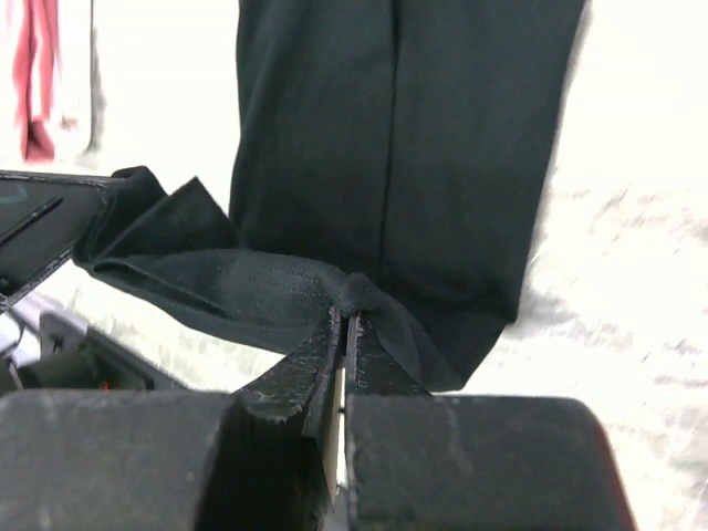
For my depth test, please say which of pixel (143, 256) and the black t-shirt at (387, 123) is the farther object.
The black t-shirt at (387, 123)
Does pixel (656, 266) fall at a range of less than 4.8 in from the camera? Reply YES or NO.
NO
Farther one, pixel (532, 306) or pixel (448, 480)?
Pixel (532, 306)
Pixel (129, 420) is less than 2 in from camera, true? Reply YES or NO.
YES
